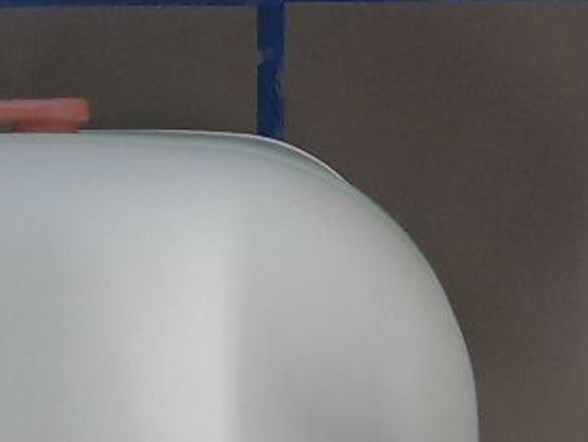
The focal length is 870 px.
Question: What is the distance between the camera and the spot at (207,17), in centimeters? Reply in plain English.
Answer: The distance from the camera to the spot at (207,17) is 33.1 cm.

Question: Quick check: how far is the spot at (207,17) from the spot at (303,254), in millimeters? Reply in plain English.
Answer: The segment joining the spot at (207,17) and the spot at (303,254) has a length of 191 mm.

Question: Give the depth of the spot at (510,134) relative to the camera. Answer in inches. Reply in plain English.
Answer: Seen from the camera, the spot at (510,134) lies at a depth of 13.3 in.

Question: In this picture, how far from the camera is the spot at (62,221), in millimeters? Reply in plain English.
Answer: Relative to the camera, the spot at (62,221) sits at a depth of 159 mm.

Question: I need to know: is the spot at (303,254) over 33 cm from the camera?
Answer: no

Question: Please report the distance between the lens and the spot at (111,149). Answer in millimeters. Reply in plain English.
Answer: The depth of the spot at (111,149) is 172 mm.

